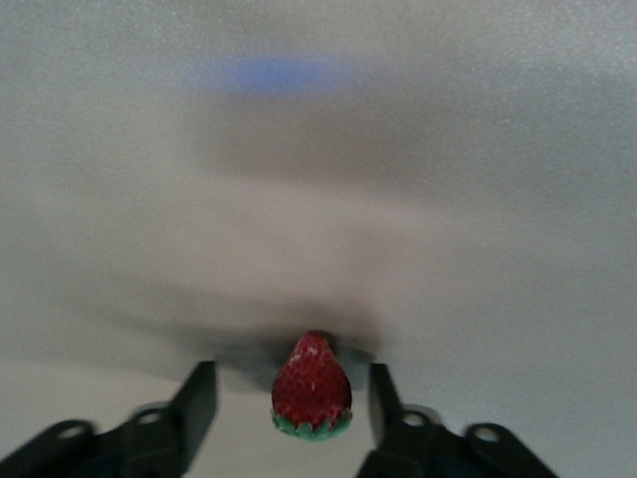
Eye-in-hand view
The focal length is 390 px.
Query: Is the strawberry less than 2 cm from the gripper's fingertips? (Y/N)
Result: N
